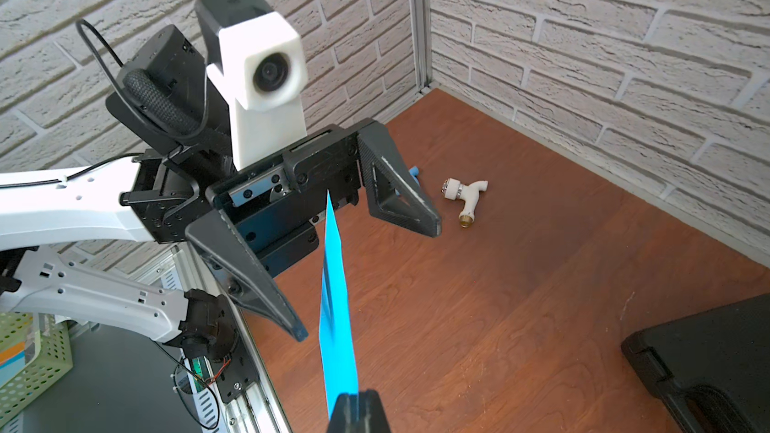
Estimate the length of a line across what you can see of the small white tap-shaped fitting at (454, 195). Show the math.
True size ≈ 7.1 cm
Endpoints: (441, 190), (475, 204)
Size in pixels = √((475 - 441)² + (204 - 190)²) = 37 px
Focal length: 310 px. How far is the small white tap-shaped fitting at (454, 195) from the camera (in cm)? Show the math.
Depth = focal length · true size / size in pixels = 310 · 7.1 / 37 = 59.5 cm
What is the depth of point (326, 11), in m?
0.650
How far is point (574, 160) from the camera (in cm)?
62.8
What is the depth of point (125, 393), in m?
0.593
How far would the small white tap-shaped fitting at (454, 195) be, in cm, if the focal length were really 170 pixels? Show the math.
Depth = focal length · true size / size in pixels = 170 · 7.1 / 37 = 32.6 cm
